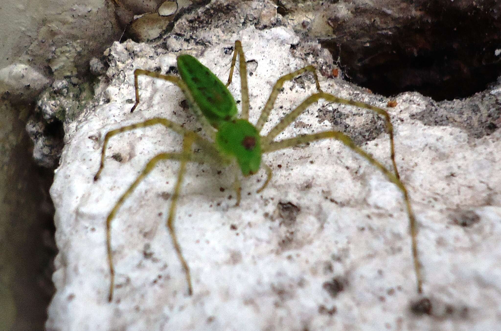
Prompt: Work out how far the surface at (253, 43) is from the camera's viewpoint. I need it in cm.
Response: Close to 5.1 cm.

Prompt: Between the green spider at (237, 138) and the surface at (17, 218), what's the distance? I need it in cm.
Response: Somewhere around 2.8 cm.

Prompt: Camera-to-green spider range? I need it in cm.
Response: 4.0 cm or so.

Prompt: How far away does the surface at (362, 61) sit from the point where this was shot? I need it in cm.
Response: It's roughly 5.6 cm from the lens.

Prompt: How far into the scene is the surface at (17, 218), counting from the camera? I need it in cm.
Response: The camera is 4.7 cm from the surface at (17, 218).

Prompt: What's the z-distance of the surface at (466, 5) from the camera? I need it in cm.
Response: I'd say 4.8 cm.

